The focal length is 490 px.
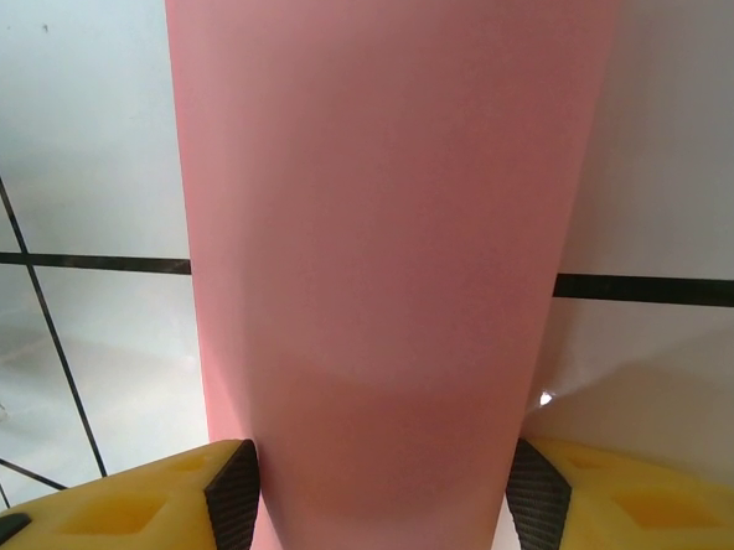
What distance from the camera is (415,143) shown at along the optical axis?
0.074m

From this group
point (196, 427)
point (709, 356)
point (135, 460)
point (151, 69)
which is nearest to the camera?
point (709, 356)

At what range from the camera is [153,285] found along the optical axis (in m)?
0.127

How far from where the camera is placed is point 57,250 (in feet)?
0.472

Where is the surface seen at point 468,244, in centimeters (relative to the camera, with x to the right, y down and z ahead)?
(1.6, -0.5, 7.6)

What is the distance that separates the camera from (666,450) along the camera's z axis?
0.253 feet

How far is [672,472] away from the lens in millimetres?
71

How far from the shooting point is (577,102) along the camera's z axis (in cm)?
6.5

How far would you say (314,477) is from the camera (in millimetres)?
95

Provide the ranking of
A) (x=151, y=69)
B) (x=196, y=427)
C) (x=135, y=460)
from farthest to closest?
(x=135, y=460) > (x=196, y=427) > (x=151, y=69)

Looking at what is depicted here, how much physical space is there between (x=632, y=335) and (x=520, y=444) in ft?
0.093

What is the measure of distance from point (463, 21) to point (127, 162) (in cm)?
8.7

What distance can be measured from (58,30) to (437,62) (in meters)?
0.095

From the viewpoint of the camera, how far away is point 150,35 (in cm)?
10.0

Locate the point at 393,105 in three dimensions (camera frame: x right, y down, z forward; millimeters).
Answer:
(4, -25, 74)

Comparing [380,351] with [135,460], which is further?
[135,460]

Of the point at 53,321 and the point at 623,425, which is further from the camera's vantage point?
the point at 53,321

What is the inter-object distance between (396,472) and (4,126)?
0.138m

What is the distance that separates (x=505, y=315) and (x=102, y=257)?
11.1 cm

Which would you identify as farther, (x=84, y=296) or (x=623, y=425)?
(x=84, y=296)

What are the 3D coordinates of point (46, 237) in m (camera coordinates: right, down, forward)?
(-0.094, -0.011, 0.144)

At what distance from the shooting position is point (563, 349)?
0.080 metres

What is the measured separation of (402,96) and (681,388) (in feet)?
0.201
